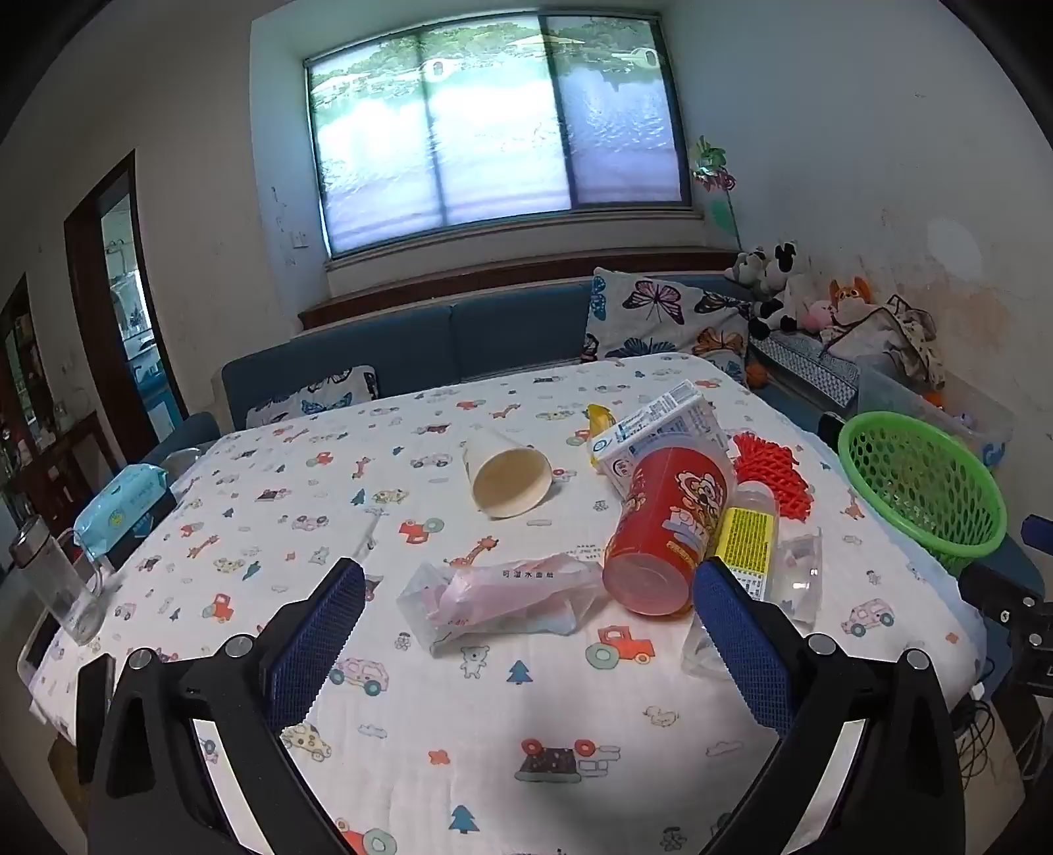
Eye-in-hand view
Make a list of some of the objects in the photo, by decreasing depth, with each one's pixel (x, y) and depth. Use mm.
- butterfly print pillow: [357, 385]; 1344 mm
- butterfly print pillow: [630, 315]; 1253 mm
- panda plush toy: [786, 262]; 1094 mm
- beige paper cup: [507, 478]; 368 mm
- white toothpaste box: [682, 415]; 313 mm
- red foam net: [772, 464]; 308 mm
- red cylindrical can: [674, 503]; 240 mm
- clear bottle yellow label: [744, 545]; 227 mm
- pink plastic package: [443, 604]; 220 mm

